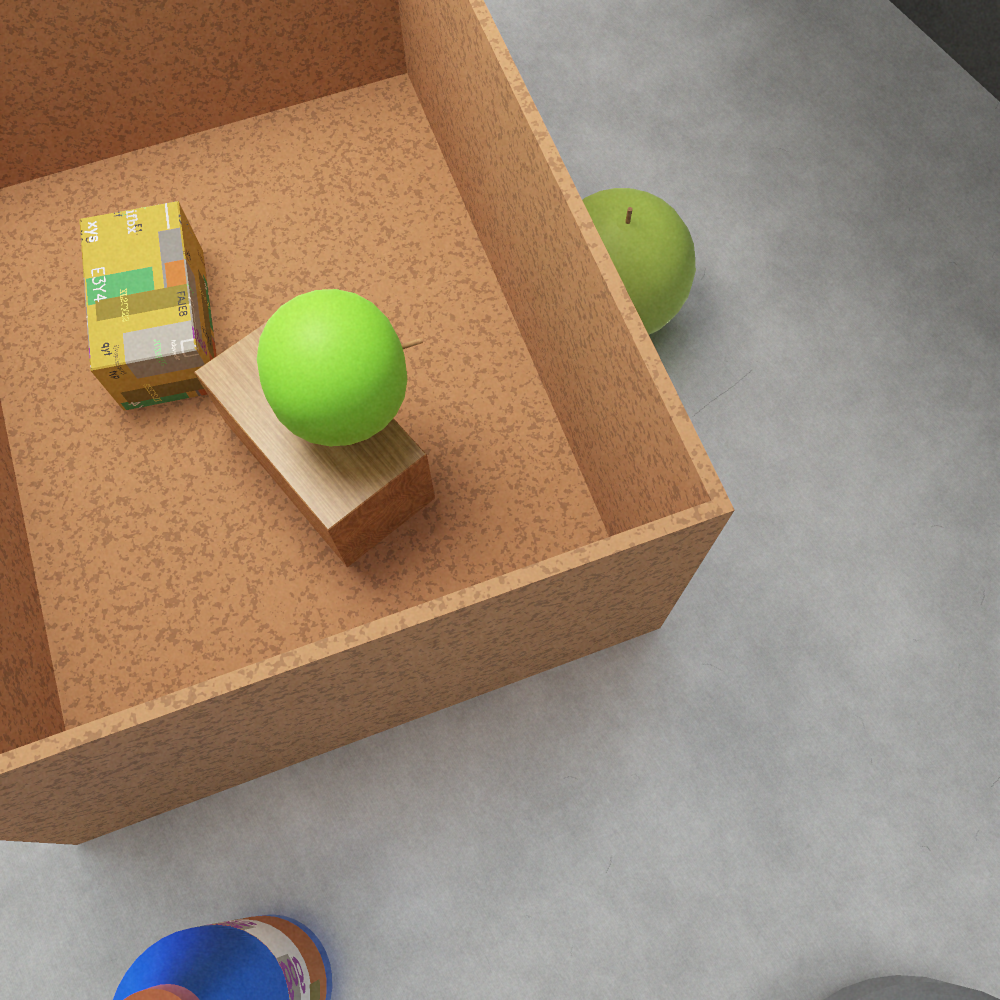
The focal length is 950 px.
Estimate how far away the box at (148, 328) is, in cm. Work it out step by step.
Real size ≈ 10.6 cm
Opposite edges: (133, 209), (158, 403)
Apparent size = √((158 − 133)² + (403 − 209)²) = 196 px
Distance = focal length × real size / apparent size = 950 × 10.6 / 196 = 51.4 cm
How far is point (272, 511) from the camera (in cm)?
50.5
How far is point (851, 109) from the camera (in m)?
0.606
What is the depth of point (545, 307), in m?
0.465
